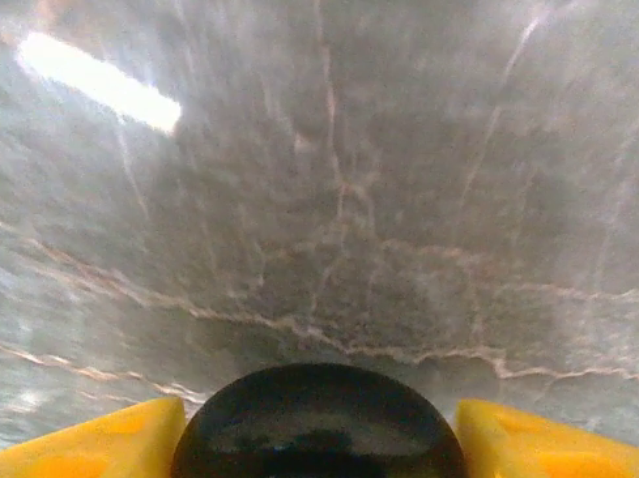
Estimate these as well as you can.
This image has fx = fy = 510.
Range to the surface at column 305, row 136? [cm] About 7.5 centimetres from the camera.
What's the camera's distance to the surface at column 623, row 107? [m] The surface at column 623, row 107 sits about 0.069 metres away.
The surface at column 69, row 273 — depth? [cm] It's about 9.2 centimetres away.
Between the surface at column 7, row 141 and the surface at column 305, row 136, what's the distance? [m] Looks like 0.047 metres.
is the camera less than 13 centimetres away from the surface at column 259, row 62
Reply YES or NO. YES
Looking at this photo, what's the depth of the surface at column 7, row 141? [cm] About 7.9 centimetres from the camera.
